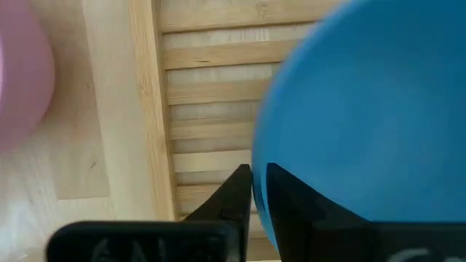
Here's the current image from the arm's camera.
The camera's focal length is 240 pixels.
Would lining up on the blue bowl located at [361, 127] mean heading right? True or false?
true

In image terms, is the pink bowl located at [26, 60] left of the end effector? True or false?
true

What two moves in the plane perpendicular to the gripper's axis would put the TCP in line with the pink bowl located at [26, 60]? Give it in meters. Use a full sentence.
Aligning the claw with the pink bowl located at [26, 60] in the end effector's frame takes 0.129 m to the left and 0.047 m up.

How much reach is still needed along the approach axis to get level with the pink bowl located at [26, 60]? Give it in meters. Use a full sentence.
Projected onto the approach axis, the distance from the fingertips to the pink bowl located at [26, 60] comes to 0.041 m.

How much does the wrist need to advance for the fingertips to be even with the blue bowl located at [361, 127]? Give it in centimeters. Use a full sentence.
Along where the gripper points, the separation between its tips and the blue bowl located at [361, 127] is 3.3 cm.

